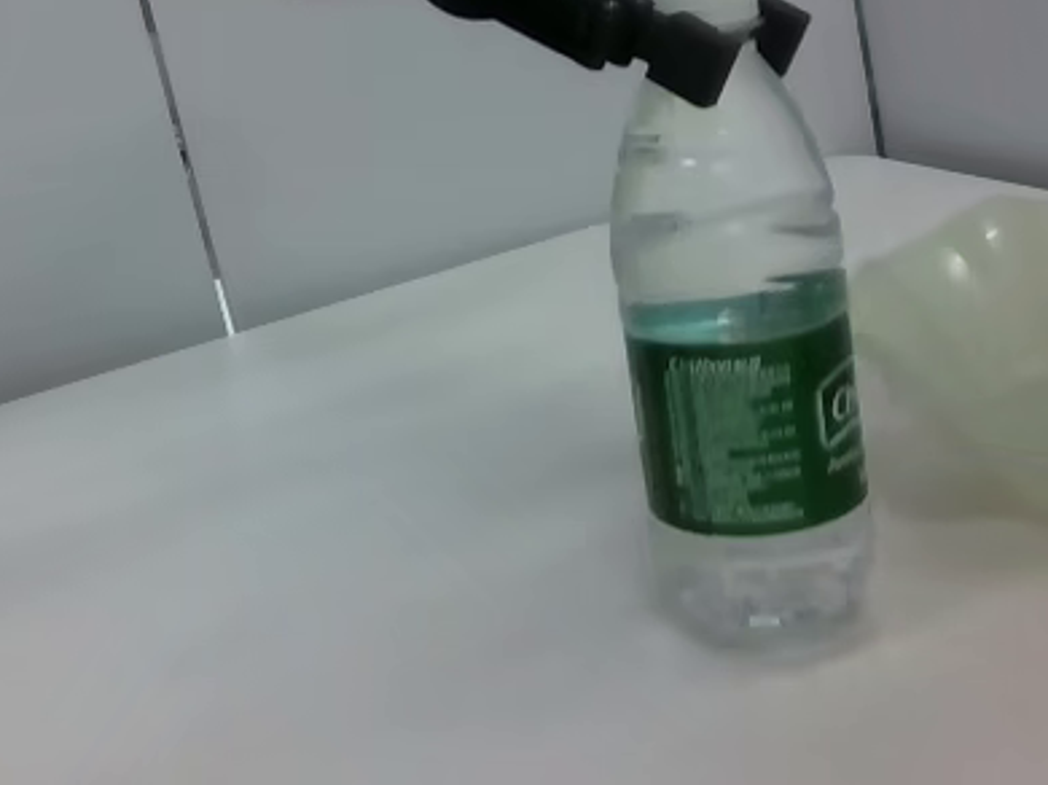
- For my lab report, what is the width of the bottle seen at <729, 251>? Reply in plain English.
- My estimate is 5.8 centimetres.
